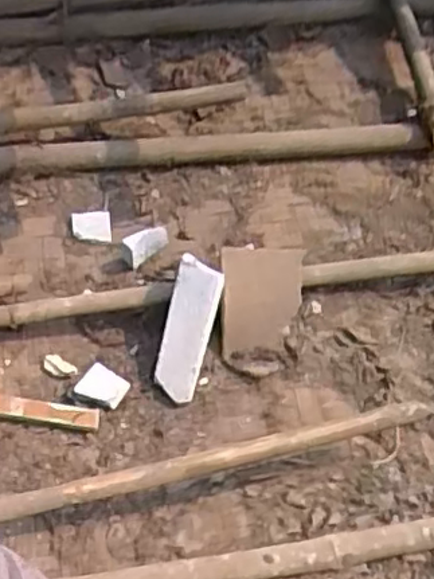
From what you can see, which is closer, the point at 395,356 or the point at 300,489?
the point at 300,489

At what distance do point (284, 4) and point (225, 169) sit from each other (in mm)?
501

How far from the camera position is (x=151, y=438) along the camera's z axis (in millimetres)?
1393

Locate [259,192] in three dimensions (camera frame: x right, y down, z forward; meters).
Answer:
(0.088, -0.196, 1.685)

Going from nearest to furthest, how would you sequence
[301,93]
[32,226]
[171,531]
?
[171,531]
[32,226]
[301,93]

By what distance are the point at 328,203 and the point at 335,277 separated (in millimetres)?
219

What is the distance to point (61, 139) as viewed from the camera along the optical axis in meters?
1.673

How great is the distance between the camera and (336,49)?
196.2 centimetres

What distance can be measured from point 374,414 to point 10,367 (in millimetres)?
664

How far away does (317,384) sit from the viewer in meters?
1.453

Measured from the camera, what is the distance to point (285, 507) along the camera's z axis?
1296mm

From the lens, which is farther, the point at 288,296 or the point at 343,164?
the point at 343,164

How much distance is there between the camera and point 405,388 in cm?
145.4

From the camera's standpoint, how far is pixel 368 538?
4.011 ft

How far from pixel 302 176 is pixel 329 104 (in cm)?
21.1

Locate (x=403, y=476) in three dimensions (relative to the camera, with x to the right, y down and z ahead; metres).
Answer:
(0.321, 0.322, 1.329)

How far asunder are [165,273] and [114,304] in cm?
13.4

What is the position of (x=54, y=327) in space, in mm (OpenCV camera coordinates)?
(-309, 72, 1469)

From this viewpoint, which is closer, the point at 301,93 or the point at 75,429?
the point at 75,429

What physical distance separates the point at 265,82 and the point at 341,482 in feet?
3.254

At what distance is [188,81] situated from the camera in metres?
1.844

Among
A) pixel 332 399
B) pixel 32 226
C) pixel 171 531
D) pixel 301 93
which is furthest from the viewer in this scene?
pixel 301 93

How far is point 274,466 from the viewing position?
1343 millimetres
